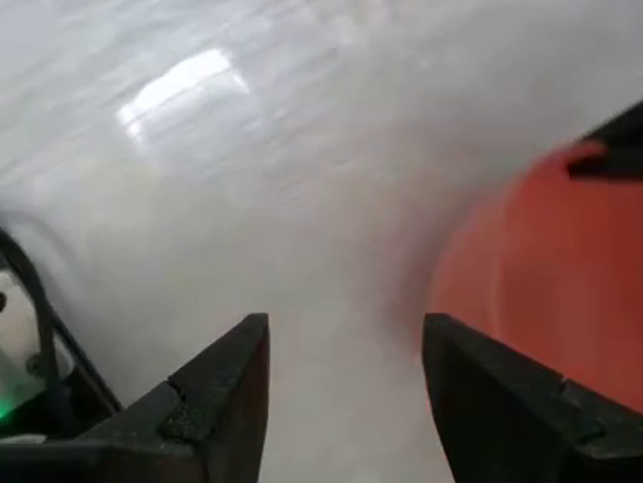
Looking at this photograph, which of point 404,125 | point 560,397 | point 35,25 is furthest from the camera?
point 404,125

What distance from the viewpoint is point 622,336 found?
25.9cm

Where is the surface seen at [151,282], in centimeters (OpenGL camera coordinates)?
(-8.0, -1.9, -24.6)

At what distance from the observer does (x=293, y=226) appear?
0.264 meters

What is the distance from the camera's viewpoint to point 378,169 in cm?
27.5

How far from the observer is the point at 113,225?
0.239 metres

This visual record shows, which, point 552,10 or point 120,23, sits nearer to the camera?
point 120,23

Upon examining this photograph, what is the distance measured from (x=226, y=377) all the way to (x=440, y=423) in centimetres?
4.4

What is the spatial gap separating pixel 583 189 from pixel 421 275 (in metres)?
0.088

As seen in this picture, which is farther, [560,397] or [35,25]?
[35,25]

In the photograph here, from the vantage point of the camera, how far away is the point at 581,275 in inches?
10.32

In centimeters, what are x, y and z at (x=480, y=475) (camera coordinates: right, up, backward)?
(2.4, -3.6, -8.2)

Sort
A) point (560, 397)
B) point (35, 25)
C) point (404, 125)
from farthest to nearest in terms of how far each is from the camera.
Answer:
1. point (404, 125)
2. point (35, 25)
3. point (560, 397)

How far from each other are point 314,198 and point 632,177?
0.460 ft

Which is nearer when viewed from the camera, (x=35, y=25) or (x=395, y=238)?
(x=35, y=25)

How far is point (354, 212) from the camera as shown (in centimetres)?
27.2

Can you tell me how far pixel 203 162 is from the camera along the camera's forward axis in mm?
249

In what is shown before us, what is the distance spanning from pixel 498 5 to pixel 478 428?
0.268m

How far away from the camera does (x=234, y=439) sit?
0.233ft

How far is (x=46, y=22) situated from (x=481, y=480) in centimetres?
24.3

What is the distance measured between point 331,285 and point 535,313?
0.100 meters

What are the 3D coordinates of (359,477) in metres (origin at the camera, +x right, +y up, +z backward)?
(0.020, -0.126, -0.283)

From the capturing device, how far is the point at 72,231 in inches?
9.21
